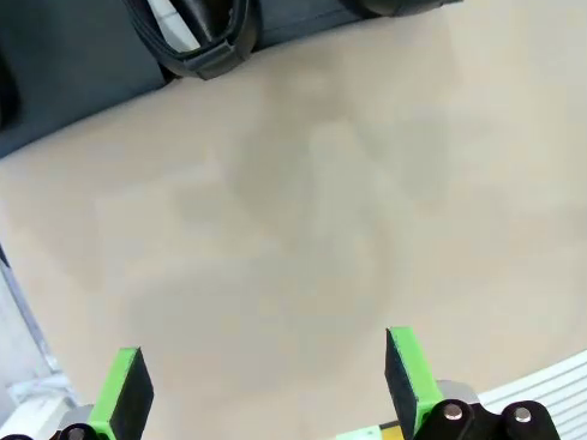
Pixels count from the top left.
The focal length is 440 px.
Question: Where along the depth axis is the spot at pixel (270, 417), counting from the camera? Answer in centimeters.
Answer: approximately 43.2 cm

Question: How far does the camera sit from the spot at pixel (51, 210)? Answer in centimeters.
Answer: approximately 37.5 cm

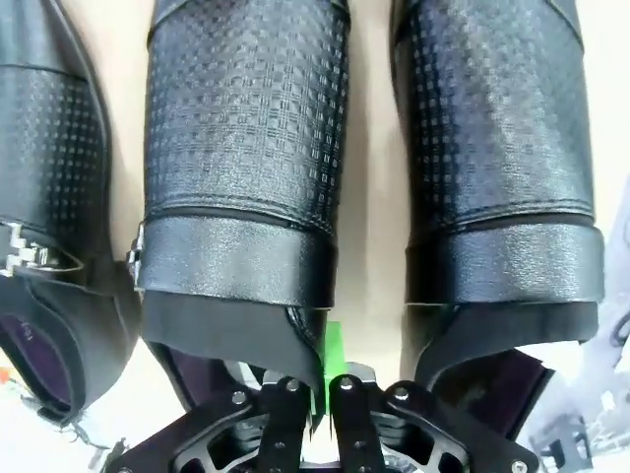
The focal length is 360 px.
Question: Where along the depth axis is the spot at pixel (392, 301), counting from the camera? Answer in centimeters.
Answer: approximately 21.0 cm

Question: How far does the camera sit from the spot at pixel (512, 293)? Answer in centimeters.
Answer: approximately 8.7 cm

